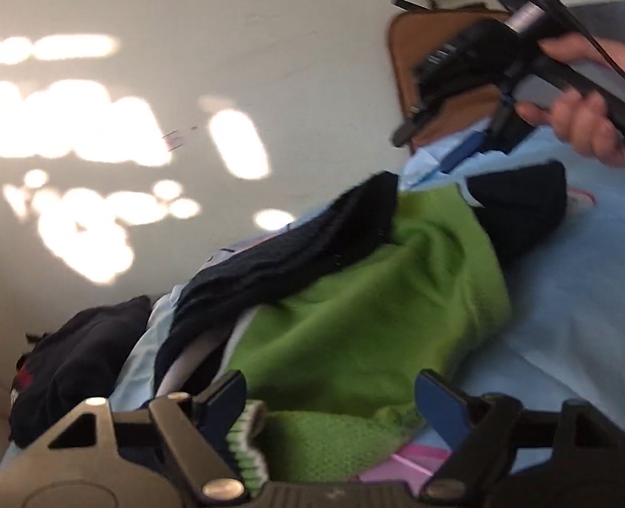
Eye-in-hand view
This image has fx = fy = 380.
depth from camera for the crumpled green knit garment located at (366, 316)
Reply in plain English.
Seen from the camera, the crumpled green knit garment located at (366, 316) lies at a depth of 233 millimeters.
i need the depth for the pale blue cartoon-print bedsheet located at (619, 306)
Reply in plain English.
Seen from the camera, the pale blue cartoon-print bedsheet located at (619, 306) lies at a depth of 186 millimeters.
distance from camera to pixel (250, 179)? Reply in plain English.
In camera coordinates, pixel (250, 179) has a depth of 559 millimeters.
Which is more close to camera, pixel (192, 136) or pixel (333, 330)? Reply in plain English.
Of pixel (192, 136) and pixel (333, 330), the lower depth value goes to pixel (333, 330).
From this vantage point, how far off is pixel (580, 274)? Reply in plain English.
The distance from the camera to pixel (580, 274) is 231 millimeters.
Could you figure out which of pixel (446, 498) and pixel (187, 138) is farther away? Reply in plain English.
As for pixel (446, 498) and pixel (187, 138), the farther away is pixel (187, 138).
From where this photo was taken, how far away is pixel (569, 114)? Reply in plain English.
Looking through the camera, pixel (569, 114) is about 200 millimeters away.
